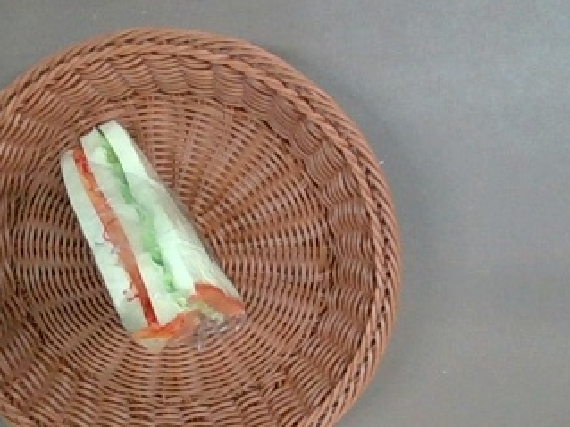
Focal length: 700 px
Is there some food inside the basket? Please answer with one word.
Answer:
Yes
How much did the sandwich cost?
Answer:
I can't tell from the photo.
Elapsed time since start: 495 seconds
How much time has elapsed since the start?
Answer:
495 seconds
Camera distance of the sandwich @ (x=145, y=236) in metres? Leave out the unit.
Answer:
0.380
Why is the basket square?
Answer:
It isn't square; it's round.
